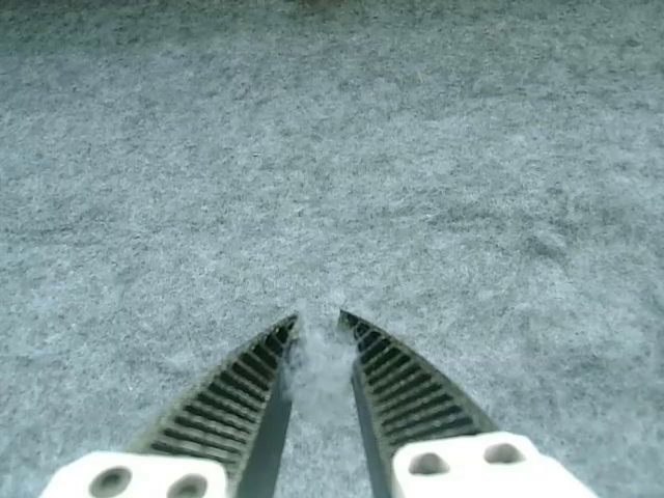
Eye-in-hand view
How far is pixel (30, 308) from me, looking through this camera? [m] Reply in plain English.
Pixel (30, 308) has a depth from the camera of 0.198 m.
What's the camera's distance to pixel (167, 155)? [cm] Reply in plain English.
In camera coordinates, pixel (167, 155) has a depth of 23.7 cm.
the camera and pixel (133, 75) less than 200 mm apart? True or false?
False.
